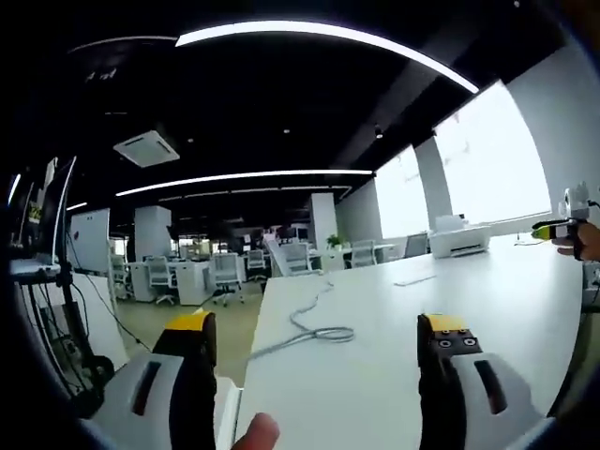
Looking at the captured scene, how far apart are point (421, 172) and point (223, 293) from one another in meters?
4.365

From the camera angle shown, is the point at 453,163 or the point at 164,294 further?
the point at 164,294

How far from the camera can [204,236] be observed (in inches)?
180.94

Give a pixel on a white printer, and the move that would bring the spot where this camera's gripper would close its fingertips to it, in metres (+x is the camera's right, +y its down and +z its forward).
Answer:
(457, 240), offset (0.886, 0.043, 0.843)

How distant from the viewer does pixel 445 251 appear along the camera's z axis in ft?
3.328

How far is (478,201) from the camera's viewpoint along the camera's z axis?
2.040 m

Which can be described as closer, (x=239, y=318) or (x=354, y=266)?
(x=239, y=318)

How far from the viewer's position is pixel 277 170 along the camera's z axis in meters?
4.170

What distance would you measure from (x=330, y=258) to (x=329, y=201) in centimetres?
304.0

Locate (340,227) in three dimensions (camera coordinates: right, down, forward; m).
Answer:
(0.955, 0.075, 6.834)

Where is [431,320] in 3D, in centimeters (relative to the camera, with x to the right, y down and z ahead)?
(6.4, 5.1, 8.4)

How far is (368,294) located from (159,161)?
136.55 inches

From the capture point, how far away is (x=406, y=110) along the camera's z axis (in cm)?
240.9

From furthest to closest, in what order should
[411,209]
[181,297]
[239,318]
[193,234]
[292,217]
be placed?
[292,217]
[193,234]
[411,209]
[181,297]
[239,318]

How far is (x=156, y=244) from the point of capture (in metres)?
4.149

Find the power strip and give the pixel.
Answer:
(223, 420)

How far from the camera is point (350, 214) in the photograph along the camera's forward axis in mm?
6127

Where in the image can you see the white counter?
(487, 300)

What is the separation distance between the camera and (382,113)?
2.546 meters

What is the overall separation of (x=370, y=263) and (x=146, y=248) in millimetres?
5521
